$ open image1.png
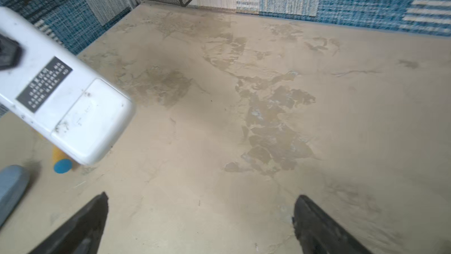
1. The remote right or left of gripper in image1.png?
Left
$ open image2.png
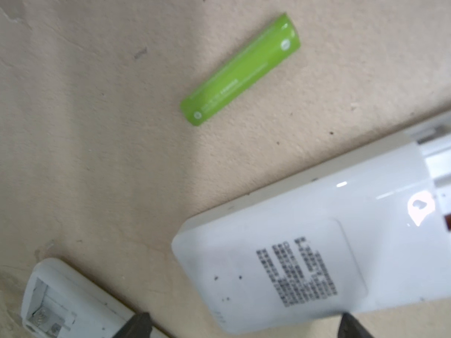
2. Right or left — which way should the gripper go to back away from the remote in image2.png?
Left
